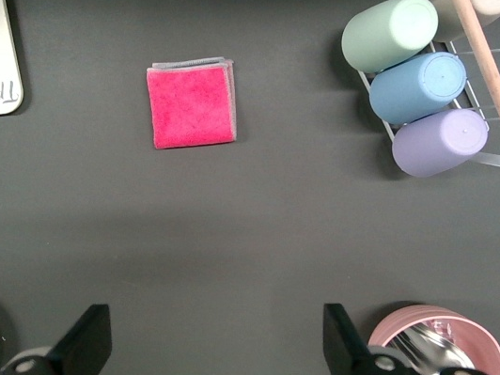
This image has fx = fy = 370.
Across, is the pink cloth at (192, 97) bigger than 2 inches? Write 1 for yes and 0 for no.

1

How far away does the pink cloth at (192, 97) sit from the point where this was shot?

Depth: 52.2 centimeters.

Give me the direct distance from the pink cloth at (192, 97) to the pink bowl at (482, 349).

They're about 55.8 centimeters apart.

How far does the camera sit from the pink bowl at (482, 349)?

That's 52.4 centimeters.

